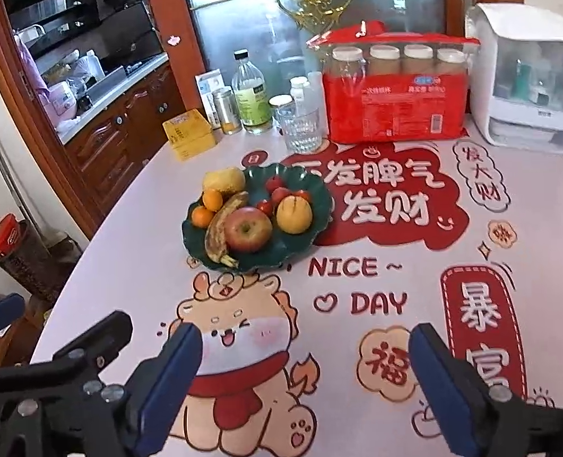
Input: Does the yellow-orange fruit at x=294, y=213 or the surface at x=118, y=100 sit farther from the camera?
Output: The surface at x=118, y=100.
Input: What's the depth of the surface at x=96, y=78 in this frame?
Output: 1.441 meters.
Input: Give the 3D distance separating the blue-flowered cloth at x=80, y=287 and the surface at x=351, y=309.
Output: This photo doesn't show any blue-flowered cloth.
Input: Looking at this photo, what's the depth of the spotted banana?
Output: Roughly 0.478 meters from the viewpoint.
Input: Point to a red apple, then give the depth in meters.
Output: x=248, y=229, 0.446 meters
Input: What distance separates the surface at x=128, y=305 from the camera?
Output: 0.456 meters.
